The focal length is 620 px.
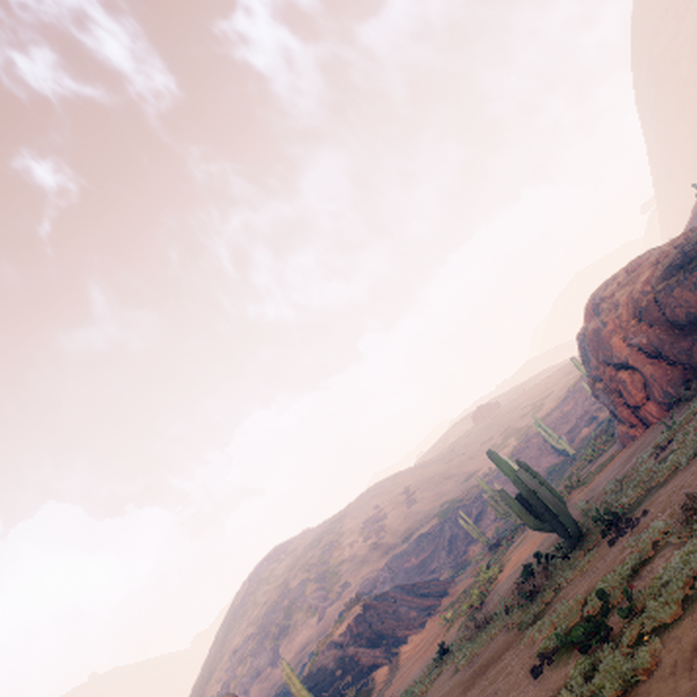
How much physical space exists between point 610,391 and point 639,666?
19094mm

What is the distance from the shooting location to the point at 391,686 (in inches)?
1040

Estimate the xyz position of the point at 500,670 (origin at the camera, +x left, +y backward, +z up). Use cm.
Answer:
(-281, -1181, -584)

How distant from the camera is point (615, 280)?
2417 cm

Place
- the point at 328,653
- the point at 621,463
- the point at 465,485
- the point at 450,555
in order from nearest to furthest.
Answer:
1. the point at 621,463
2. the point at 328,653
3. the point at 450,555
4. the point at 465,485

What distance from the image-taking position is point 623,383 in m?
22.8

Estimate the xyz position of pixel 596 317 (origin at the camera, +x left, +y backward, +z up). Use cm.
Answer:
(-996, -2478, 133)

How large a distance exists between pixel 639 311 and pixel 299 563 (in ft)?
218

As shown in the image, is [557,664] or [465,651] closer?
[557,664]

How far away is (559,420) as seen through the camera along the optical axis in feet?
215

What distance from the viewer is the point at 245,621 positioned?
262 ft

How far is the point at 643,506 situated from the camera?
12684 millimetres

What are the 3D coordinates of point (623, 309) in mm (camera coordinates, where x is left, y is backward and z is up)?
(-10128, -22663, 1505)

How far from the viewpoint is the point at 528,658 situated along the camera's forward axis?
35.6ft

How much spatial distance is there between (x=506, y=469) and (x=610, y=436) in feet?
66.4

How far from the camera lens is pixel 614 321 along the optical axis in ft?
76.0

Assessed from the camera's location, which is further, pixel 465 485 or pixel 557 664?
pixel 465 485

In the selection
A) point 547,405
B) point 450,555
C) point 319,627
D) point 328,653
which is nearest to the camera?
point 328,653

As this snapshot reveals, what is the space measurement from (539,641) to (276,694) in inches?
2077

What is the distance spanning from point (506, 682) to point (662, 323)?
47.4ft

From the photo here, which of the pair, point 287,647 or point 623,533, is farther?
point 287,647

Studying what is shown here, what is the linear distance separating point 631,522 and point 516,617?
3.74 meters

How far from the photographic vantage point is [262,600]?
80338 millimetres
